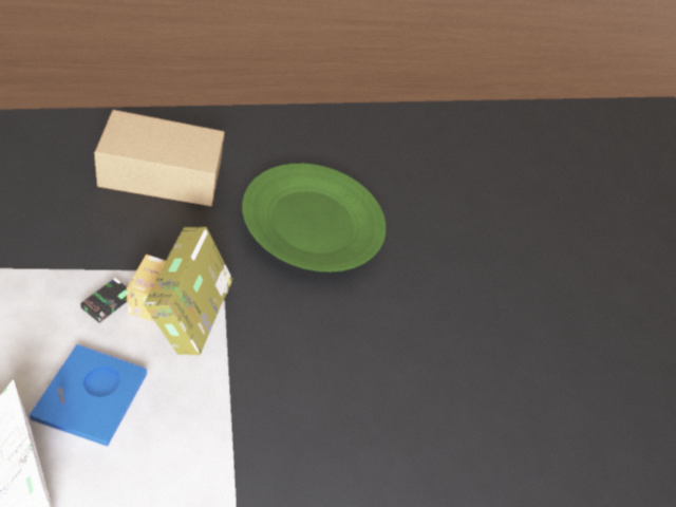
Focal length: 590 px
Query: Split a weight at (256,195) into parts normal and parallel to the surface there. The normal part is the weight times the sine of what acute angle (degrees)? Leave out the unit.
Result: 68
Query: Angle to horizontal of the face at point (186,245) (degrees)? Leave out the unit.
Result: 27
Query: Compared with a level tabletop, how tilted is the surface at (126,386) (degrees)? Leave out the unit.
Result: 0
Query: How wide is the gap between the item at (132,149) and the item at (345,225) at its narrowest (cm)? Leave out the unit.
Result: 4.6
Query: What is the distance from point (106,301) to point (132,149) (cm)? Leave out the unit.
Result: 23.7
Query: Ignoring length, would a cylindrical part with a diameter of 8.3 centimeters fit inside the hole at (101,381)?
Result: no
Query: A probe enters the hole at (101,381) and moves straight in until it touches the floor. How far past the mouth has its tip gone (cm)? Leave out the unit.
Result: 0.8
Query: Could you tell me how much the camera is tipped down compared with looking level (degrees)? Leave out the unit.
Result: 48
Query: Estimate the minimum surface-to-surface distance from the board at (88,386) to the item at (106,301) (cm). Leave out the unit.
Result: 4.2
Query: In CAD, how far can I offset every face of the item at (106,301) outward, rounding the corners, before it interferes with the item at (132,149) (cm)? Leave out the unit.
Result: 17.1
